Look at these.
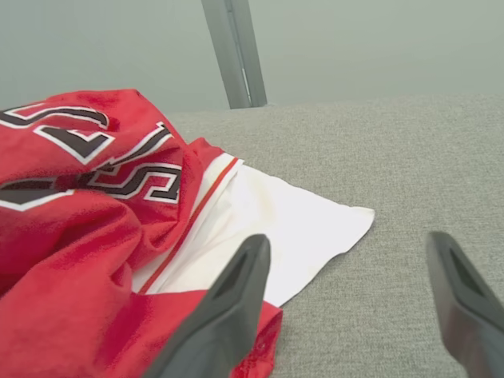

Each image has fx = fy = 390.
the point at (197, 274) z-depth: 226 mm
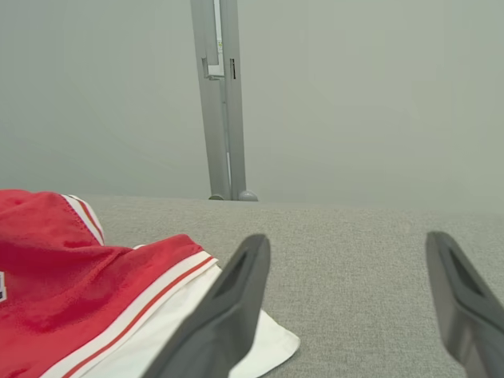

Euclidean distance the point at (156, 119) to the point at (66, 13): 208 mm
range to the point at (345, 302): 309 mm
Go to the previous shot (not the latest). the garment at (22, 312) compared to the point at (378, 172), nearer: the garment at (22, 312)
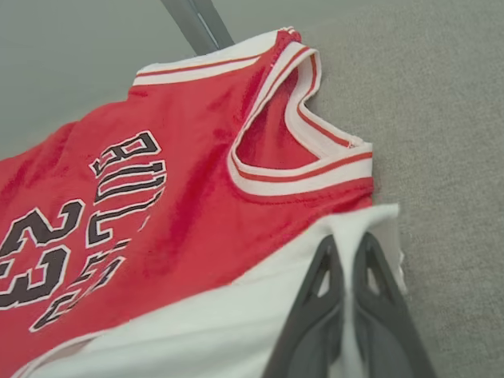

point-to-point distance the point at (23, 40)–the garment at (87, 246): 621 mm
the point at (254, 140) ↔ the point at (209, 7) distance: 493 mm
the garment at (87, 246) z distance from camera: 262 mm
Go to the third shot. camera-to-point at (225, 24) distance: 708 mm
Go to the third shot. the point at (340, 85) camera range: 294 mm
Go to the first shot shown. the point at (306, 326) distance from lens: 190 mm
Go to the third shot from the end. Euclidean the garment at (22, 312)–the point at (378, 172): 222 mm
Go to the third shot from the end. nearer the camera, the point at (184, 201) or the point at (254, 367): the point at (254, 367)
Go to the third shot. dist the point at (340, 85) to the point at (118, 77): 589 mm
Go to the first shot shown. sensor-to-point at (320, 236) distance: 228 mm
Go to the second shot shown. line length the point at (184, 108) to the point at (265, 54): 181 mm
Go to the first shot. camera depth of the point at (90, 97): 269 mm
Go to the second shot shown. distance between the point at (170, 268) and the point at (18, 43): 615 mm
